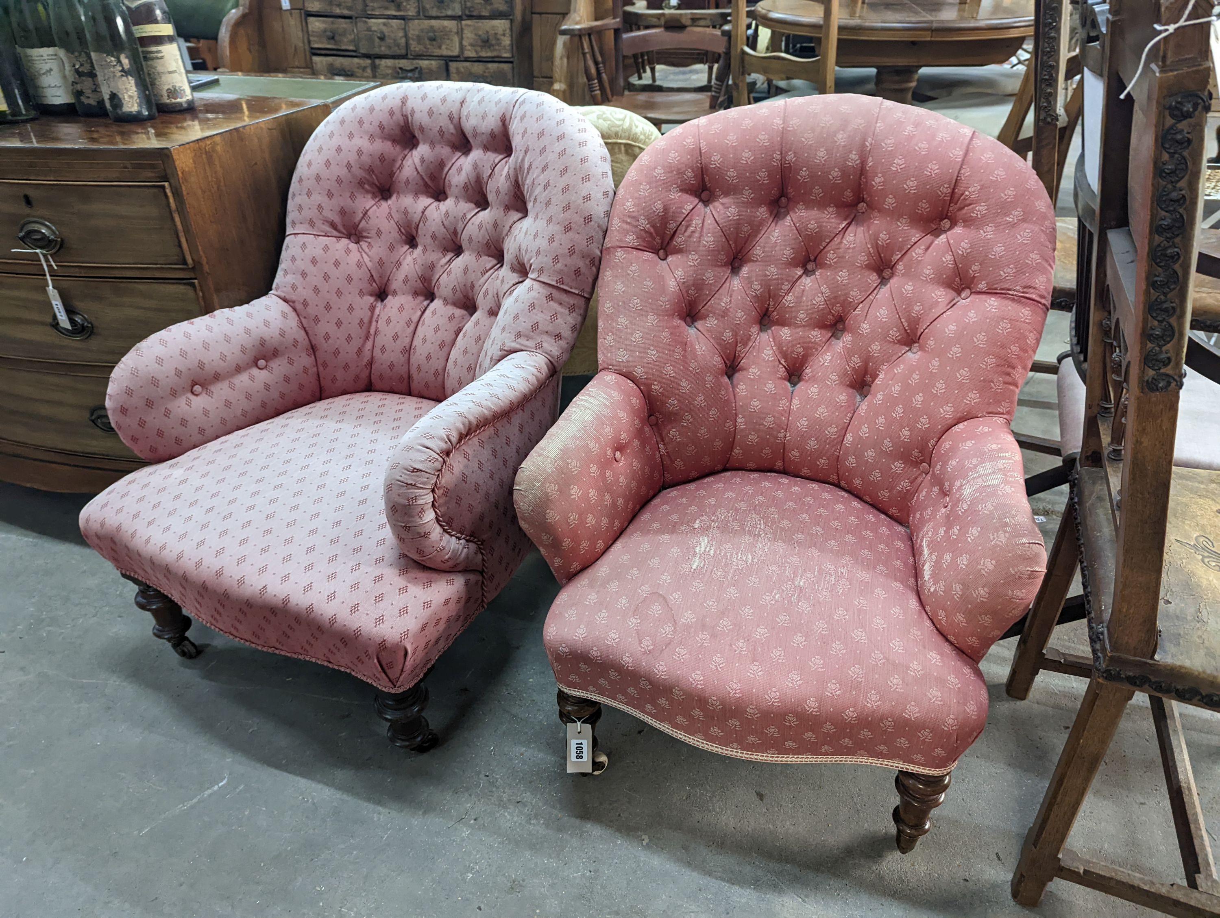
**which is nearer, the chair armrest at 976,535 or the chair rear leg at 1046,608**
the chair armrest

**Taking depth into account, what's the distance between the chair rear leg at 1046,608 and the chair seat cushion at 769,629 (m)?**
0.47 meters

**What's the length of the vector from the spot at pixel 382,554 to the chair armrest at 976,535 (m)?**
0.72 meters

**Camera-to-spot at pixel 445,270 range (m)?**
1.55 meters

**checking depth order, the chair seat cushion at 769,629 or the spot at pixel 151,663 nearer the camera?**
the chair seat cushion at 769,629

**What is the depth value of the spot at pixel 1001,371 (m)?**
1.23 meters

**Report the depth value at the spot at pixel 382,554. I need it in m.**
1.27 meters

